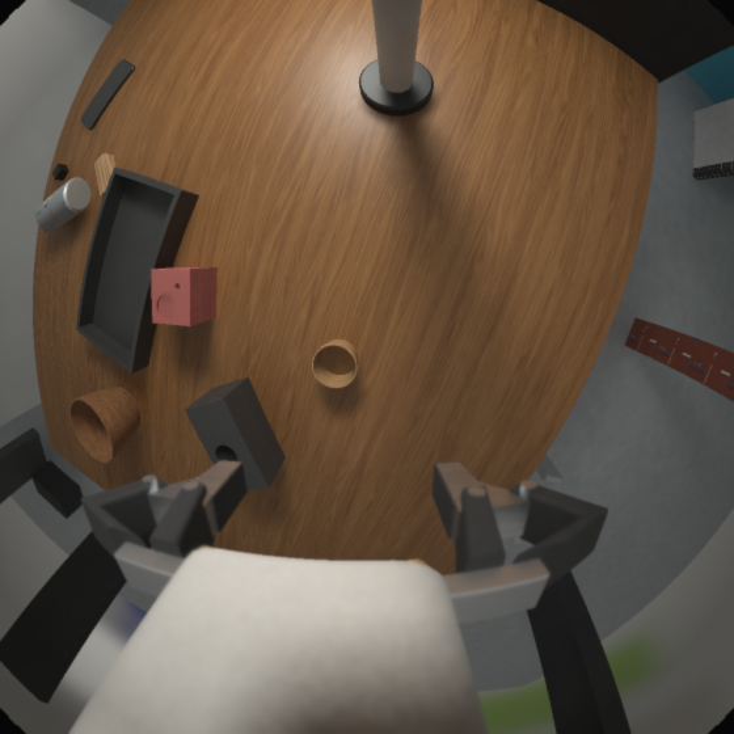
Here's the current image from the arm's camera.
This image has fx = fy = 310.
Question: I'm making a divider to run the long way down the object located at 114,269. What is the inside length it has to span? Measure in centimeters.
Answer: 26.0 centimeters.

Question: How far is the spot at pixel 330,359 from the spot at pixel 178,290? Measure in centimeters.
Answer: 20.9 centimeters.

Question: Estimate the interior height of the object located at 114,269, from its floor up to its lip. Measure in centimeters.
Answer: 3.4 centimeters.

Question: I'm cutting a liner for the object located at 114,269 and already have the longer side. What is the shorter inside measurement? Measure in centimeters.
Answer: 14.4 centimeters.

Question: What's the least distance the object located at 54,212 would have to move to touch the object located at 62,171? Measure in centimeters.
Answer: 4.4 centimeters.

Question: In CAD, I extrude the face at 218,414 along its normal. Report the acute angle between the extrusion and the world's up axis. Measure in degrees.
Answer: 0°.

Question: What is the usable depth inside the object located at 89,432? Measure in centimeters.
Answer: 9.4 centimeters.

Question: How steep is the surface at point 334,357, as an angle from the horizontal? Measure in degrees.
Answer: 0°.

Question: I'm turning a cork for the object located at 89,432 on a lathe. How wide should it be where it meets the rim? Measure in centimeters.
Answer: 11.5 centimeters.

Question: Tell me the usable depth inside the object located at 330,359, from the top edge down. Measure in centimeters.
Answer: 3.5 centimeters.

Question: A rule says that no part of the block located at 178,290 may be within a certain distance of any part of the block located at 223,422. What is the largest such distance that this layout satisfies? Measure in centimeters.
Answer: 9.3 centimeters.

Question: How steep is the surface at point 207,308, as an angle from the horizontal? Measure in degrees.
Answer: 90°.

